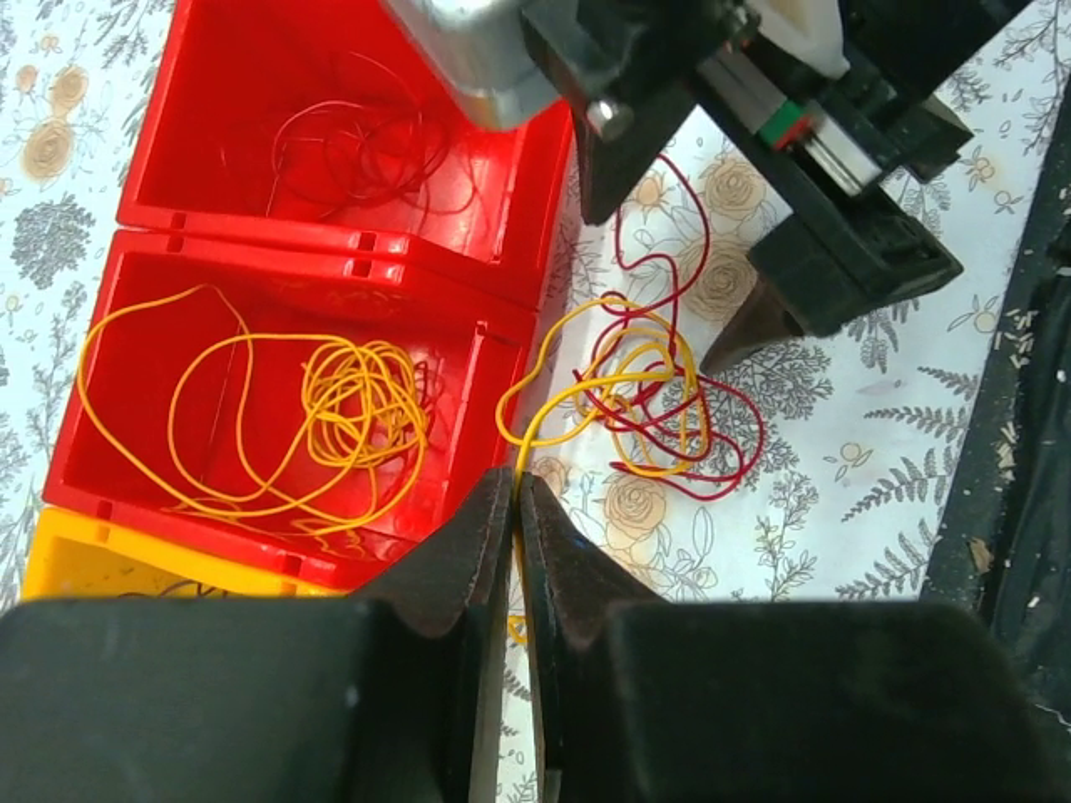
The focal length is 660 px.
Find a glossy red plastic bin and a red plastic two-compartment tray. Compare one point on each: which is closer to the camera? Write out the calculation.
Glossy red plastic bin: at (246, 62), depth: about 31.2 cm
Red plastic two-compartment tray: at (444, 280), depth: about 25.1 cm
Comparison: 25.1 < 31.2
Closer: red plastic two-compartment tray
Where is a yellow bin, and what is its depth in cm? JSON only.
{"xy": [84, 556], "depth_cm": 27.8}
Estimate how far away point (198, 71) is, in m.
0.291
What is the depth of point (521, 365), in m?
0.272
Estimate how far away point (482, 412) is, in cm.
26.6
